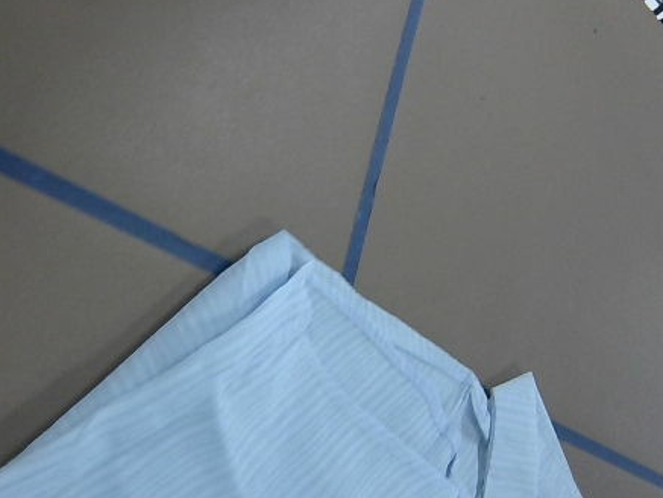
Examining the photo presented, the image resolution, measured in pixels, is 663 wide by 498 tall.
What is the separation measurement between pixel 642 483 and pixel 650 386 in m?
0.07

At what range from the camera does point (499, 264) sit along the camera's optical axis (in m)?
0.46

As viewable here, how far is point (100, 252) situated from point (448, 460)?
0.751ft

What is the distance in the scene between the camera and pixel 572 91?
54.5 centimetres

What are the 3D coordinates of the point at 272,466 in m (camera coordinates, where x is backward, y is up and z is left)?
(-0.336, -0.102, 0.028)

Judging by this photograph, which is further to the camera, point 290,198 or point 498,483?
point 498,483

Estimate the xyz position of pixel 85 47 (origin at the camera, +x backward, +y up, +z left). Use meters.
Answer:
(-0.292, 0.085, 0.104)

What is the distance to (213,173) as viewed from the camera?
32.6cm

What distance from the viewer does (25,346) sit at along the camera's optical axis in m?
0.27

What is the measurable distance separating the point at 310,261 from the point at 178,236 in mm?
74

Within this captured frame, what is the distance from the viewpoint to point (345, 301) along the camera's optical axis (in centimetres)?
37.1

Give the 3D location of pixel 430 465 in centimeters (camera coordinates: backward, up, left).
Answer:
(-39.7, -11.9, -5.4)

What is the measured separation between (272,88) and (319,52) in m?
0.04

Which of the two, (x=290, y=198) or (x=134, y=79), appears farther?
(x=290, y=198)

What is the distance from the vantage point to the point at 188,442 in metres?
0.30

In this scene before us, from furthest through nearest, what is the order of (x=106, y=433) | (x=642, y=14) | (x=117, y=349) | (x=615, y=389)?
(x=642, y=14)
(x=615, y=389)
(x=117, y=349)
(x=106, y=433)

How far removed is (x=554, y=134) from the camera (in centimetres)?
52.1

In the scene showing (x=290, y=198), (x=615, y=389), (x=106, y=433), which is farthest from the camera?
(x=615, y=389)

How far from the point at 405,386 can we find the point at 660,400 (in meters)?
0.30

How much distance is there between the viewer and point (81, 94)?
289 mm

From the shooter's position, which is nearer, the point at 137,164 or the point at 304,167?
the point at 137,164

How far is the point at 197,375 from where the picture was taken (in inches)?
11.85

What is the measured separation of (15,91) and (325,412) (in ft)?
0.68
